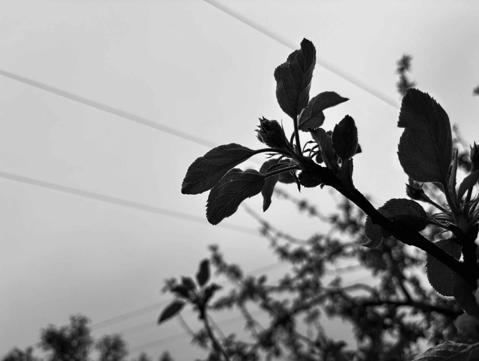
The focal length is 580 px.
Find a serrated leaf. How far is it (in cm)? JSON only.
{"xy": [424, 138], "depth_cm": 27.1}
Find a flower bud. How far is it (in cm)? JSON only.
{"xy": [272, 134], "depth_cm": 29.8}
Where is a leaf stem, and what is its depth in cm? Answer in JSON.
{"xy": [272, 151], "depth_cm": 31.0}
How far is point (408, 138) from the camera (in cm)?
27.2
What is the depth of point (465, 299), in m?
0.275
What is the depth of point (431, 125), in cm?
26.8
